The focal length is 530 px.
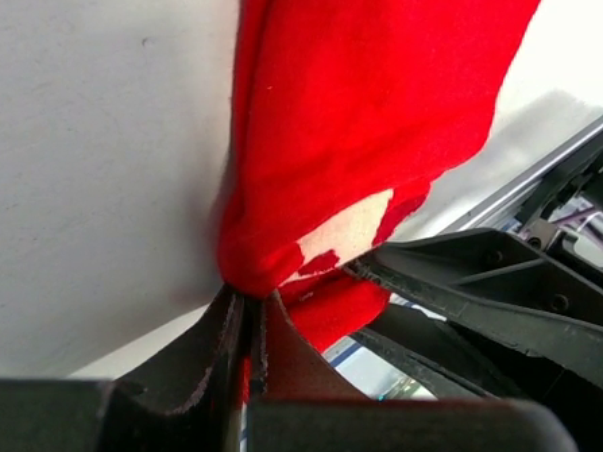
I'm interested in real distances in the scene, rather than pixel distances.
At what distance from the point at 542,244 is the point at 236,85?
0.158 m

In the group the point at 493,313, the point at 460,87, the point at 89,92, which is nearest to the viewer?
the point at 89,92

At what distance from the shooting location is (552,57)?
20.8cm

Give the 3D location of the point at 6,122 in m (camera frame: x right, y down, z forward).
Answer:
(-0.039, -0.014, 0.067)

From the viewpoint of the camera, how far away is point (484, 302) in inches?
6.56

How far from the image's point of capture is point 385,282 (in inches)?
6.77

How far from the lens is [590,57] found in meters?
0.246

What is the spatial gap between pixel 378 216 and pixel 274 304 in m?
0.050

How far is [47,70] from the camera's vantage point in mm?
66

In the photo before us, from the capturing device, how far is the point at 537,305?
0.184 meters

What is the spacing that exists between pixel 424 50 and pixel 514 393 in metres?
0.123

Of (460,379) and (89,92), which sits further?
(460,379)

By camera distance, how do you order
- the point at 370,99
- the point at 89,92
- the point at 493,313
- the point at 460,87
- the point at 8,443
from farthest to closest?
the point at 493,313 → the point at 460,87 → the point at 370,99 → the point at 89,92 → the point at 8,443

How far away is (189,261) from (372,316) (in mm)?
75

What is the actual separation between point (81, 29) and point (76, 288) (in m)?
0.056

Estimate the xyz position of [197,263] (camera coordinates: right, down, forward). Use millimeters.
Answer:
(-26, 9, 130)

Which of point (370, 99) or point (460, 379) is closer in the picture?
point (370, 99)

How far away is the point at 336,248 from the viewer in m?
0.149

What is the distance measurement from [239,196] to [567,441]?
89 millimetres

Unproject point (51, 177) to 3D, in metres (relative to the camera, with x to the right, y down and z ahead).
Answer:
(-0.038, -0.007, 0.079)

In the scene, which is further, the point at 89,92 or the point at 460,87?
the point at 460,87

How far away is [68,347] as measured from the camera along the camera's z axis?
117mm

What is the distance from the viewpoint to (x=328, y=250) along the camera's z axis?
147 mm
